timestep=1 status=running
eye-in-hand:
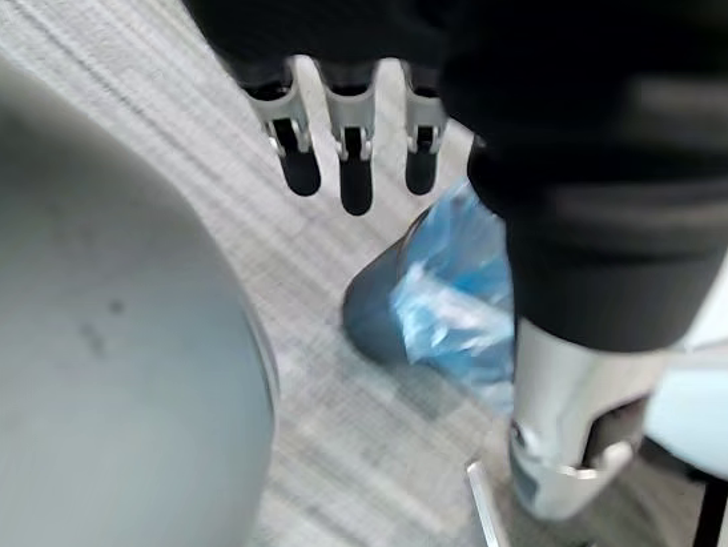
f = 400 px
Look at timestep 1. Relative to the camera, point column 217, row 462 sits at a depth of 17.0 cm.
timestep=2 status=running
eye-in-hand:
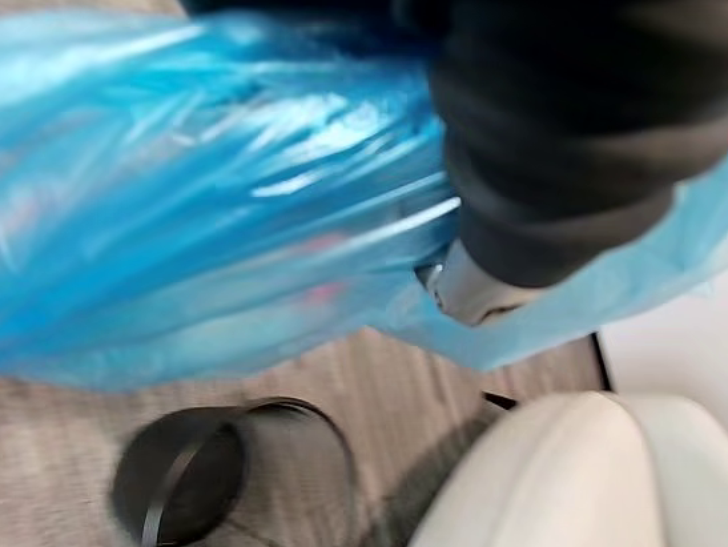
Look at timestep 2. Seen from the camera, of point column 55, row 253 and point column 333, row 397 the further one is point column 333, row 397.
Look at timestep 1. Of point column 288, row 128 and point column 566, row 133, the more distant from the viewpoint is point column 288, row 128.
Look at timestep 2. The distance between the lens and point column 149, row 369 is 22.5 cm.
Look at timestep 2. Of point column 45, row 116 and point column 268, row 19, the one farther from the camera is point column 45, row 116.
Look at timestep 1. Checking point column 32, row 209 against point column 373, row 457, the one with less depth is point column 32, row 209.
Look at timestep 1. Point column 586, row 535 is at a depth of 69.6 cm.
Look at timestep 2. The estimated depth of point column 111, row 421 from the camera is 53.7 cm.
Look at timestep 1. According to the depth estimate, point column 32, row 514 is 11.9 cm from the camera.
